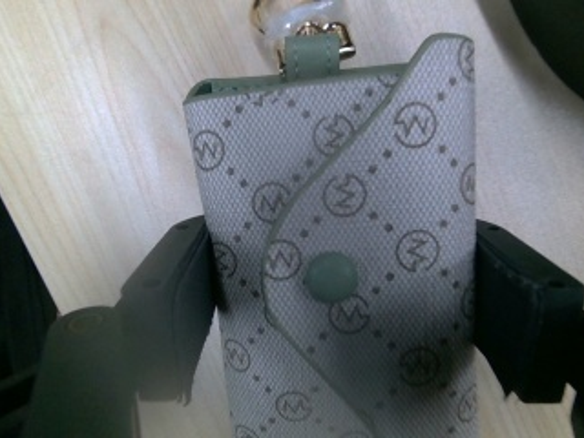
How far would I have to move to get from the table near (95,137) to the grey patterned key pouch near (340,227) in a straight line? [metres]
0.106 m
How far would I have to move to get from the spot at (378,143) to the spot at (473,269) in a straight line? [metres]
0.034 m
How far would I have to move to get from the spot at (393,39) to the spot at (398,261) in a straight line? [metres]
0.073 m
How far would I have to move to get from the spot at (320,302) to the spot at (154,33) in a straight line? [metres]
0.105 m
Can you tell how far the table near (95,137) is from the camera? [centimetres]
14.0 cm
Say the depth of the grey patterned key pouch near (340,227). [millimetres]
76 mm
